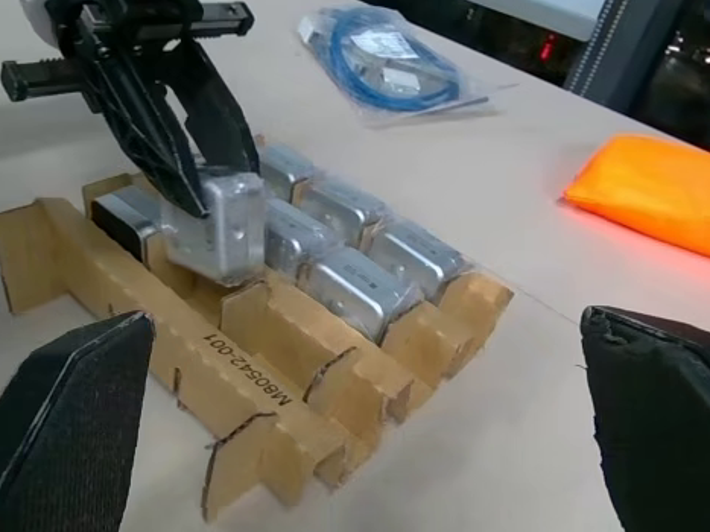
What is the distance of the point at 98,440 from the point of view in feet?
0.245

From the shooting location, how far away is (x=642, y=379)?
8.2 centimetres

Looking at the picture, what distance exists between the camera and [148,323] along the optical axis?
97 mm

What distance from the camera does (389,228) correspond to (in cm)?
30.0

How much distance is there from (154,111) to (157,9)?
0.127 ft

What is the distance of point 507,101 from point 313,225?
406 millimetres

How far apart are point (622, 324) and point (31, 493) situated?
0.263 ft

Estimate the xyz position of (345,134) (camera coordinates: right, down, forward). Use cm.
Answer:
(-0.8, -10.3, 47.8)

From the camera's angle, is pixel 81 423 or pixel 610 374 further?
pixel 610 374

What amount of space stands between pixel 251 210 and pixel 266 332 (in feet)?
0.176

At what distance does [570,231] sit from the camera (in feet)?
1.445

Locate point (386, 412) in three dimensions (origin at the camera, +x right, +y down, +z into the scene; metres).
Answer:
(0.012, 0.056, 0.232)

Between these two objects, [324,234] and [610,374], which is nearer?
[610,374]

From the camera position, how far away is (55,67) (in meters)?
0.229

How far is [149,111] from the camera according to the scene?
216mm

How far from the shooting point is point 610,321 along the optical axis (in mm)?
94

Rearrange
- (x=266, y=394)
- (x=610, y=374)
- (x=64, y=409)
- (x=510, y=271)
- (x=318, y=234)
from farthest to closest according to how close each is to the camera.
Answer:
(x=510, y=271)
(x=318, y=234)
(x=266, y=394)
(x=610, y=374)
(x=64, y=409)

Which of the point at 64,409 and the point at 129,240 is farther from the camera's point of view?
the point at 129,240

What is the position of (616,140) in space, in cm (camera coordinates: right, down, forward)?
(19.9, -9.6, 47.9)

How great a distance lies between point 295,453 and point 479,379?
128 mm

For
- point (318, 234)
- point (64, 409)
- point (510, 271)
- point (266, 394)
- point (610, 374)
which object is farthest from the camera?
point (510, 271)

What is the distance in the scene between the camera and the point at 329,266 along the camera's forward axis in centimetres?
26.1

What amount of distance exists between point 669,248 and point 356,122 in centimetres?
25.4
